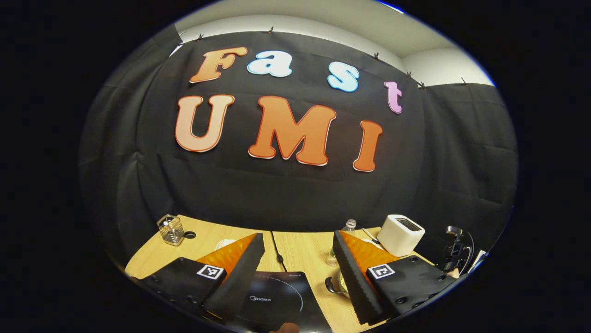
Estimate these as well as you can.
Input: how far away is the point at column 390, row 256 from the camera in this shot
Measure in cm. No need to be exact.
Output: 8
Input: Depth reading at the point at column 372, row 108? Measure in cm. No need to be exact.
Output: 68
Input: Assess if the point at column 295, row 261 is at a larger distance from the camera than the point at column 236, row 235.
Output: No
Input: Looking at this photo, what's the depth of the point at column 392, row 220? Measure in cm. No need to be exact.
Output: 51
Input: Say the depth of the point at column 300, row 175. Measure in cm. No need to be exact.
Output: 65
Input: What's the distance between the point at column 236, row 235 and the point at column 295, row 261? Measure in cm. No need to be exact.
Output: 28
